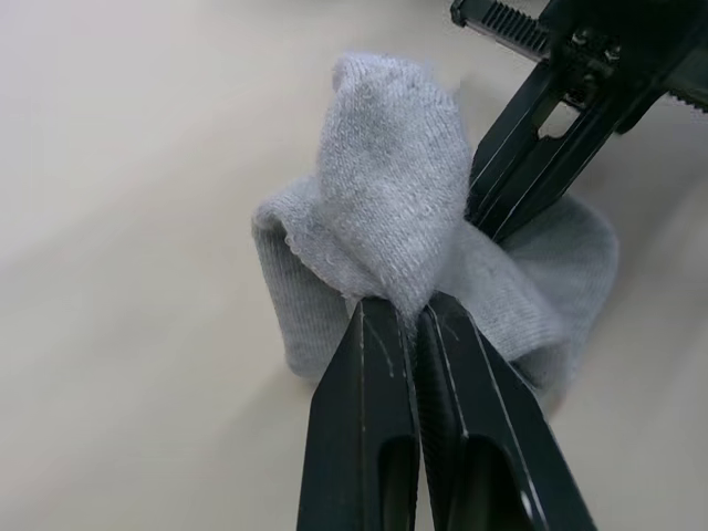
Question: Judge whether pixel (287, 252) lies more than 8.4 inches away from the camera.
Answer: nope

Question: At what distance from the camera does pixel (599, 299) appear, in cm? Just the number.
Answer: 14.4

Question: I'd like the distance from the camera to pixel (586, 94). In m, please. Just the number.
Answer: 0.130

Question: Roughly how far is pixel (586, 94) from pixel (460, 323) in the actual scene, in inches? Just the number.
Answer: 3.8

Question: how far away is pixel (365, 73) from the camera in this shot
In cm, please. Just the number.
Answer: 9.1

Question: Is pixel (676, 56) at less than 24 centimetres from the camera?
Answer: yep

